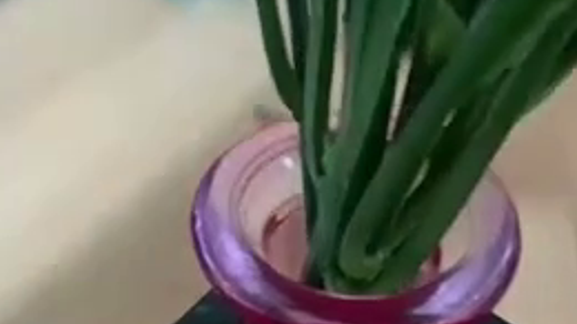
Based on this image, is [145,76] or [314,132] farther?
[145,76]

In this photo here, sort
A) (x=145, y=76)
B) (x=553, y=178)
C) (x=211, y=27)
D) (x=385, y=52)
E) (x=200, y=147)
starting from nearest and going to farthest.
1. (x=385, y=52)
2. (x=200, y=147)
3. (x=145, y=76)
4. (x=211, y=27)
5. (x=553, y=178)

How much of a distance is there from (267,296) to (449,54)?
33 millimetres

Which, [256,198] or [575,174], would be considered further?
[575,174]

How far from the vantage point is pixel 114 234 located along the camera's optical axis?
233 millimetres

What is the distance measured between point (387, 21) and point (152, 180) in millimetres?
198

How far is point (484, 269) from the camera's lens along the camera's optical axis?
8.4 centimetres

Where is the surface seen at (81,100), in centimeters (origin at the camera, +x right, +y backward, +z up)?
(-9.0, -30.6, 2.6)

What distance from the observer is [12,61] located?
0.34 meters

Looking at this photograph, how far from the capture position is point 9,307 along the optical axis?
0.680 ft

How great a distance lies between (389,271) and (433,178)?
1.2 cm

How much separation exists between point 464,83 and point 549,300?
0.36 meters

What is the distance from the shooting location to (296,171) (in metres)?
0.10

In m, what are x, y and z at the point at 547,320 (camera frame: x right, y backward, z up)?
(0.136, -0.386, -0.085)

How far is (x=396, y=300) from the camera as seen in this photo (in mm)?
80

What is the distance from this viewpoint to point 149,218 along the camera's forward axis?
239mm

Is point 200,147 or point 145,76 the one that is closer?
point 200,147

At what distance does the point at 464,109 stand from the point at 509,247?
0.02 m

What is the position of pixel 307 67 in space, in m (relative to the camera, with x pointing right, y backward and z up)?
(0.002, -0.077, 0.010)

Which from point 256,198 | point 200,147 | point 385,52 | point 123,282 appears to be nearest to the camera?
point 385,52

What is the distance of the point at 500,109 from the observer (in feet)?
0.24

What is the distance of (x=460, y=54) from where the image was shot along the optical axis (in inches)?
2.66
